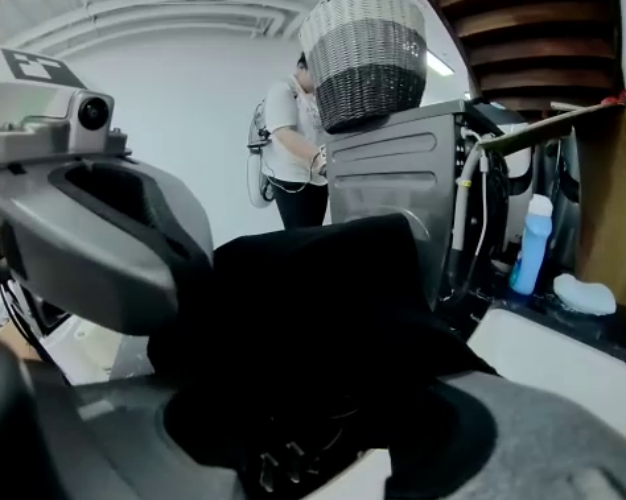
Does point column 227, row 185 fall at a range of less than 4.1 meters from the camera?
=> yep
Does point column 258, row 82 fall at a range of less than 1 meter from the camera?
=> nope
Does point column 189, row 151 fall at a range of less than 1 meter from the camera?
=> nope
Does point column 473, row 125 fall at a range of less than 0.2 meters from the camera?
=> nope
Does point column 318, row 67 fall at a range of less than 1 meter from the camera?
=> yep
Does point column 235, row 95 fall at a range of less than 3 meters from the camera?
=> yep
